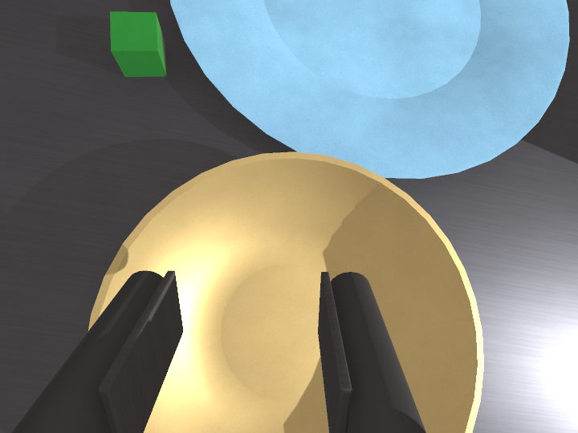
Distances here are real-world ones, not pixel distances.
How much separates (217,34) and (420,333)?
0.623 ft

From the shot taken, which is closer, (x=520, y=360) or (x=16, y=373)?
(x=16, y=373)

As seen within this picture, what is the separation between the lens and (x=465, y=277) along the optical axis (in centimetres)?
15.4

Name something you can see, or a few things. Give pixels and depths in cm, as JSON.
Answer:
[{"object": "cube", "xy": [138, 43], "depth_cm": 17.1}, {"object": "bowl", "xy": [268, 292], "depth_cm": 17.6}]

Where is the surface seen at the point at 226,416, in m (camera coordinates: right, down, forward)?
(-0.029, 0.093, 0.160)

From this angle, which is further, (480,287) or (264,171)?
(480,287)

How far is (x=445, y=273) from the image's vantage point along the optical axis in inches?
6.27

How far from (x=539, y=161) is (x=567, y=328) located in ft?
0.337

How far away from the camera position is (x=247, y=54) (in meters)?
0.191

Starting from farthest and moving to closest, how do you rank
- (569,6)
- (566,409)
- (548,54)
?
(569,6)
(548,54)
(566,409)

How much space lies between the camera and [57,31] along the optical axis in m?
0.189

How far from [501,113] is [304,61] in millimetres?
122

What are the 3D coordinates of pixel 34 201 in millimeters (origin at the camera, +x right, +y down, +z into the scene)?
(-126, -7, 171)

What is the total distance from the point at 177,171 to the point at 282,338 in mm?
104

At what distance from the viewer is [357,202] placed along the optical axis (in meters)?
0.169

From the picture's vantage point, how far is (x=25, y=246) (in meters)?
0.167

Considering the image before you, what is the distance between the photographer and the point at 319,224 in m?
0.178

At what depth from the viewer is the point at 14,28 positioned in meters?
0.186
